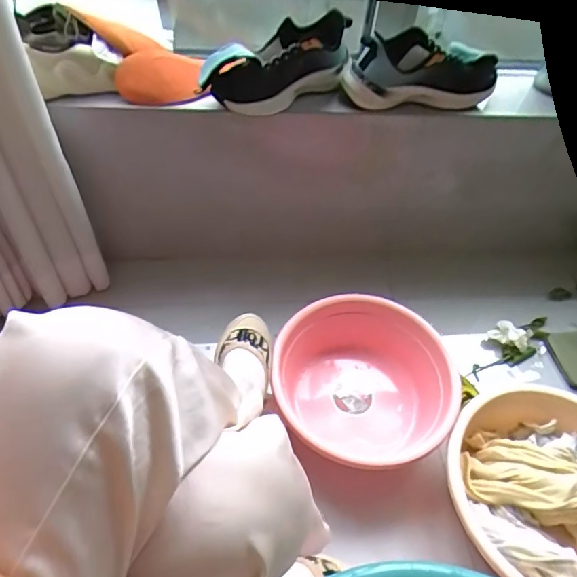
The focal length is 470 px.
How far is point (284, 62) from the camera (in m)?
0.744
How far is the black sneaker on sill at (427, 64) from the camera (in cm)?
84.1
